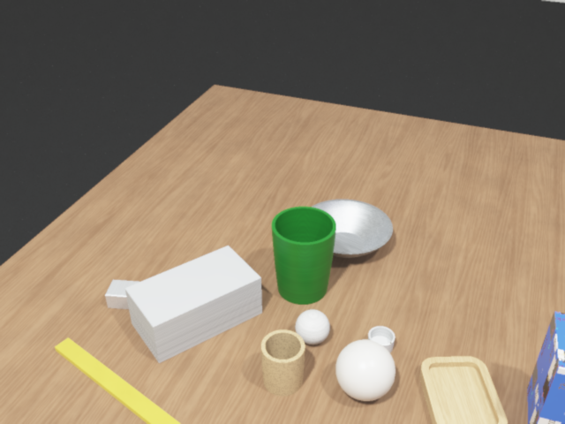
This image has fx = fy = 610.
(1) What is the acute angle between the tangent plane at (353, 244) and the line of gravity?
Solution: ~90 degrees
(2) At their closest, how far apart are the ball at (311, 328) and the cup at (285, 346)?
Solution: ~3 cm
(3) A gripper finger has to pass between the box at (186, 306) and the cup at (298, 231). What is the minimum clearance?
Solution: ~3 cm
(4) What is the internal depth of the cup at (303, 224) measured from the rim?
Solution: ~10 cm
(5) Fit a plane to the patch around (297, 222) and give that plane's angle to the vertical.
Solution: ~3 degrees
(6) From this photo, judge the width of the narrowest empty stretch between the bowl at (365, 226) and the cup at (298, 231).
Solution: ~1 cm
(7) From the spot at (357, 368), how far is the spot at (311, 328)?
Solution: ~10 cm
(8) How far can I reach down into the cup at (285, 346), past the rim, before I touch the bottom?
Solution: ~5 cm
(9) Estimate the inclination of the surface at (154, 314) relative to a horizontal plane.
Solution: ~0 degrees
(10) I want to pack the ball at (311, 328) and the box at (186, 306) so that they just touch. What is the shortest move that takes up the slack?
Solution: ~6 cm
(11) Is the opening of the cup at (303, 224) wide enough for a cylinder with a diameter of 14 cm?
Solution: No
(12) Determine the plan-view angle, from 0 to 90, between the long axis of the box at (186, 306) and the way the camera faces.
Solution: ~55 degrees
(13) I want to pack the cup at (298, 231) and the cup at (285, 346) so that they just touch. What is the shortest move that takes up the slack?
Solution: ~10 cm
